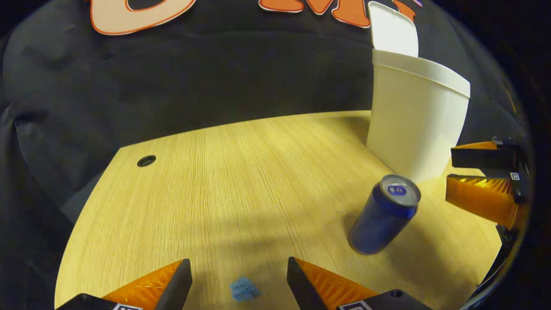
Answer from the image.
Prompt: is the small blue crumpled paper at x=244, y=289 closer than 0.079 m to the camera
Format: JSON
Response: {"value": false}

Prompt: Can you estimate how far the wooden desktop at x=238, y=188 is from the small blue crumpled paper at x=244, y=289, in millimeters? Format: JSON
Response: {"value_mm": 196}

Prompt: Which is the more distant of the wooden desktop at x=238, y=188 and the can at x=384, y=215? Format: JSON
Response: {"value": "wooden desktop"}

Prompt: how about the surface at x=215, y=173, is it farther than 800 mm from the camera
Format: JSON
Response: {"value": false}

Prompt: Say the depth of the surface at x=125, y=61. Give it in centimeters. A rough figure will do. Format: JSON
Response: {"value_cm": 33}

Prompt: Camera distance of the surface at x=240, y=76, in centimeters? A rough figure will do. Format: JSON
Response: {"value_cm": 49}

